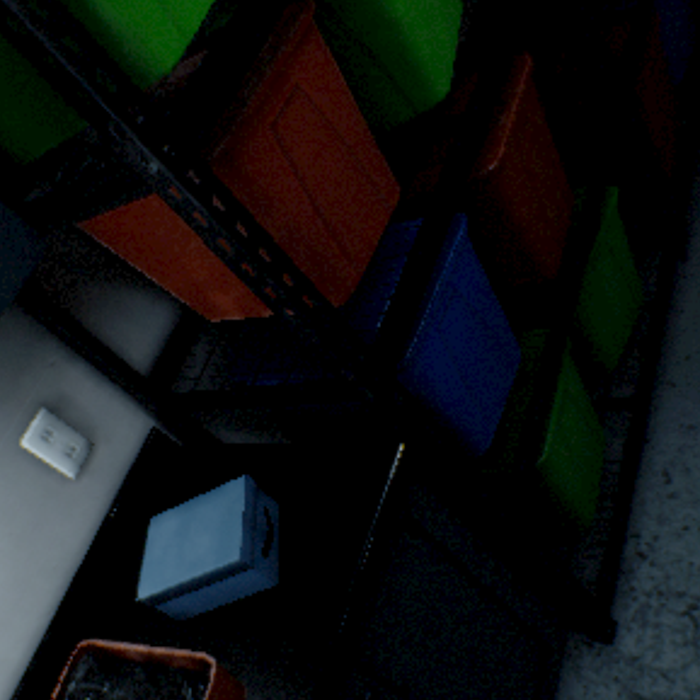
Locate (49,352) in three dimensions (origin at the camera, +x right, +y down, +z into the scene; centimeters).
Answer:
(-57, 1, 142)

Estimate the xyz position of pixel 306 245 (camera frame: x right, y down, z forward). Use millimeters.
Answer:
(-76, -163, 1241)

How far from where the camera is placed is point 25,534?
53.0 inches

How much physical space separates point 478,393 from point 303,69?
0.69 metres

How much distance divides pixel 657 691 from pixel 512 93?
129cm

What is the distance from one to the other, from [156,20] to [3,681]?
1.11m

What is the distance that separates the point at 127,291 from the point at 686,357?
4.84 ft

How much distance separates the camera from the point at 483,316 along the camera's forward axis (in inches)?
61.1

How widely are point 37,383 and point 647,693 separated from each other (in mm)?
1409

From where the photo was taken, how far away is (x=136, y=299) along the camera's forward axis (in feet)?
5.21

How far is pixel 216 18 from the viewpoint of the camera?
1.53 m

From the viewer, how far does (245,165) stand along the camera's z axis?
1.13 meters

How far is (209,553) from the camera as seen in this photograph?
1194 mm

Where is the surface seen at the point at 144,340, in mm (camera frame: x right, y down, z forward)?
(-438, -17, 1592)

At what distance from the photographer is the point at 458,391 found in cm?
148

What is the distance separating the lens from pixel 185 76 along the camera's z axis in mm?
1406

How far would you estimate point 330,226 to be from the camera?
4.22 feet

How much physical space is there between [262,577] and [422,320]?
20.1 inches
